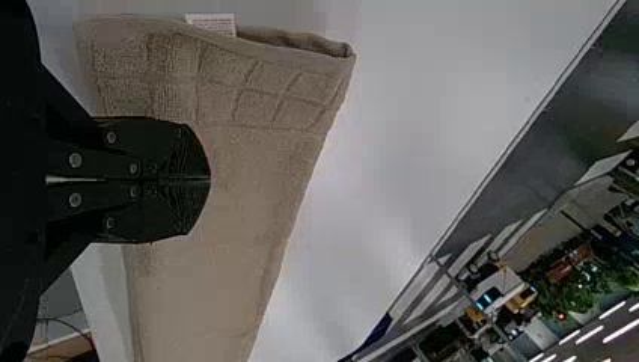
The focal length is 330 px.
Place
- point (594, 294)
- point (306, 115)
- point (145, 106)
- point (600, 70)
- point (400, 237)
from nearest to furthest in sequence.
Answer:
point (145, 106), point (306, 115), point (400, 237), point (600, 70), point (594, 294)

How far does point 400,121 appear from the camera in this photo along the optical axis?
340 millimetres

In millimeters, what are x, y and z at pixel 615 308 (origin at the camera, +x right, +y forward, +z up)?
(7927, 8675, -3455)

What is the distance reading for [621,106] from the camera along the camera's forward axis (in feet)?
12.70

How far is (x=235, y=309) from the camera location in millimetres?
409

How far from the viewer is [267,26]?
0.20 meters

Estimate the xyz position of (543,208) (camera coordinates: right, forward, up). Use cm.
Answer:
(370.9, 537.1, -48.7)

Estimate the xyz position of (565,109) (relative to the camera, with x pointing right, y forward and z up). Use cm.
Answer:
(229.0, 300.7, 65.4)

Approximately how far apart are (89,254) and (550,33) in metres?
0.52

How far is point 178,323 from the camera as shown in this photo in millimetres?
364

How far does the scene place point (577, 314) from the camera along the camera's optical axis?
345.46 inches

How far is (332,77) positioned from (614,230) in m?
9.69

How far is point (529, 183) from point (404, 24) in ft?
14.79

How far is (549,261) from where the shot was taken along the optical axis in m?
8.17

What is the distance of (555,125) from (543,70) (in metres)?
3.39

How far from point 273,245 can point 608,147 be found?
6.38 m

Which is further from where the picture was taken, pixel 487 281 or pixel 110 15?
pixel 487 281

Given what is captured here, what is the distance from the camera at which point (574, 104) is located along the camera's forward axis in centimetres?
304.8

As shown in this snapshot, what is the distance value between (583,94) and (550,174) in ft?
5.05

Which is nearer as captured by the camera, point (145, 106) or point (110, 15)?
point (110, 15)

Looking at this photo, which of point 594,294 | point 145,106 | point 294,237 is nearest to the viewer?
point 145,106

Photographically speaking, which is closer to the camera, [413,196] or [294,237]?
[294,237]

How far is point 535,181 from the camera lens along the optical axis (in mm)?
4062
